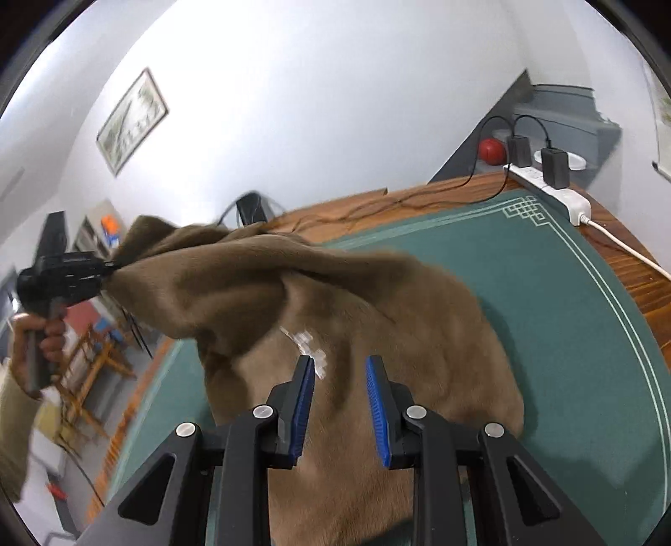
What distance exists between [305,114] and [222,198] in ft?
3.389

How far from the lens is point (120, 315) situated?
94.86 inches

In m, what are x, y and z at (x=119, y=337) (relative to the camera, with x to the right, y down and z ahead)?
(-2.925, 0.548, 2.465)

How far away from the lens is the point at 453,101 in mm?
1274

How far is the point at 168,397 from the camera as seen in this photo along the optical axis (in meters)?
0.334

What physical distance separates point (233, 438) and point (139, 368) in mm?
2998

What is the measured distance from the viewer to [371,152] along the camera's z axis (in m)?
1.636

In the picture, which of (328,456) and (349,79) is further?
(349,79)

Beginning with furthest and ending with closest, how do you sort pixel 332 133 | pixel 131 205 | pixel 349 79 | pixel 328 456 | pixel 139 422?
pixel 131 205, pixel 332 133, pixel 349 79, pixel 139 422, pixel 328 456

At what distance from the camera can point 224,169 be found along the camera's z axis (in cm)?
182.9

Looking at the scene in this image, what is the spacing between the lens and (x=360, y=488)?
13.5cm

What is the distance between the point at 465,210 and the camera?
1.282 feet

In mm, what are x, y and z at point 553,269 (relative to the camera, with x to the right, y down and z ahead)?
(249, -31, 226)

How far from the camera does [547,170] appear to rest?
0.301 metres

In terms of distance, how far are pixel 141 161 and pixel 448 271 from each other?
2.853 metres

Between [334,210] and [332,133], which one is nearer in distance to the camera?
[334,210]

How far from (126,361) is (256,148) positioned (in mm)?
2783
